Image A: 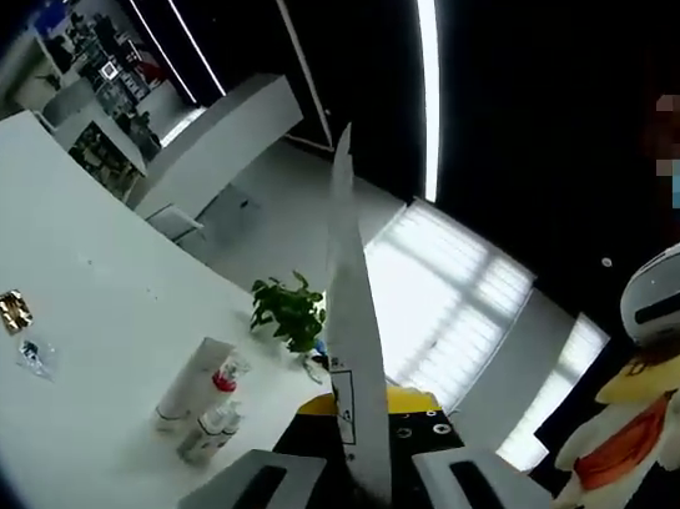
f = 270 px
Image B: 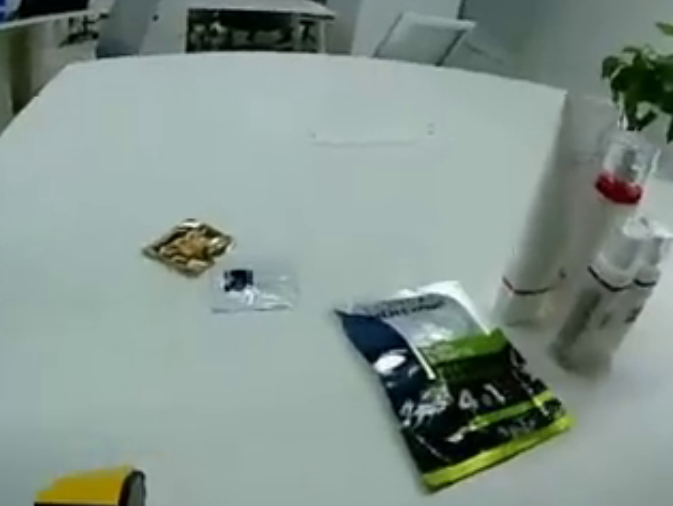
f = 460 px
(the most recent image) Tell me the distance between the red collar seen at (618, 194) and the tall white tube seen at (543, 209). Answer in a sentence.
The red collar seen at (618, 194) and the tall white tube seen at (543, 209) sit about 6 centimetres from each other.

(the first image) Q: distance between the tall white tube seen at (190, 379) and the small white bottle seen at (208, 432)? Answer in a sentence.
A string stretched from the tall white tube seen at (190, 379) to the small white bottle seen at (208, 432) would measure 7 centimetres.

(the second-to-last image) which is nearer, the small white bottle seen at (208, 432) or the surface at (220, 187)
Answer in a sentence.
Comparing how far the small white bottle seen at (208, 432) and the surface at (220, 187) are from the camera, the nearer is the small white bottle seen at (208, 432).

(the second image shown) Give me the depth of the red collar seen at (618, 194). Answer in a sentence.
Measured from the camera, the red collar seen at (618, 194) is 29 centimetres away.

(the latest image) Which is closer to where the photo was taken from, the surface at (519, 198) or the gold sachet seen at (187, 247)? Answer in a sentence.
In the comparison between the surface at (519, 198) and the gold sachet seen at (187, 247), the closer to the camera is the gold sachet seen at (187, 247).

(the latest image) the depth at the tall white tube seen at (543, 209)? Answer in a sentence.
From the lens, the tall white tube seen at (543, 209) is about 29 centimetres away.

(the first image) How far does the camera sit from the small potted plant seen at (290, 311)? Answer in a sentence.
The small potted plant seen at (290, 311) has a depth from the camera of 105 centimetres.

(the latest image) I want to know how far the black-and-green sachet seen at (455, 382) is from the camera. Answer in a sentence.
Seen from the camera, the black-and-green sachet seen at (455, 382) lies at a depth of 28 centimetres.

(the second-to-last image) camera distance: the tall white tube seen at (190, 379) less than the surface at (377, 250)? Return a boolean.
true

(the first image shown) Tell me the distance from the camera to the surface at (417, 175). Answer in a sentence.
Looking through the camera, the surface at (417, 175) is about 304 centimetres away.

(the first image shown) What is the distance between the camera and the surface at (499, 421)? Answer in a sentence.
The depth of the surface at (499, 421) is 177 centimetres.

